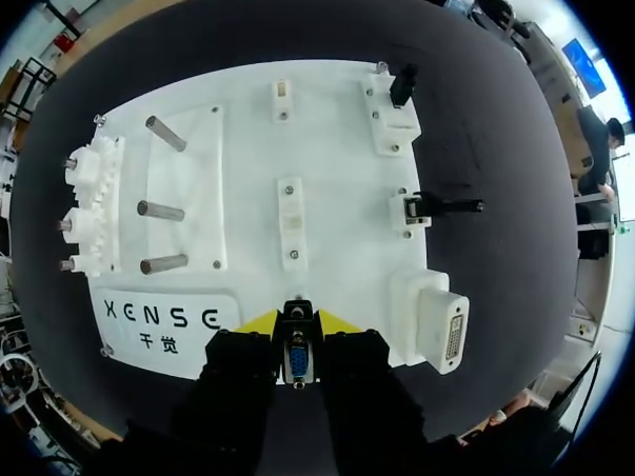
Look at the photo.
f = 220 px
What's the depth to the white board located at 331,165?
0.14 metres

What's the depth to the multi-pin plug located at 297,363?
0.10 metres

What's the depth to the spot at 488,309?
0.17 metres

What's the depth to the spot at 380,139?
0.14 metres

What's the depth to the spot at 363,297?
0.15 metres

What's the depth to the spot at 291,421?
0.15 metres

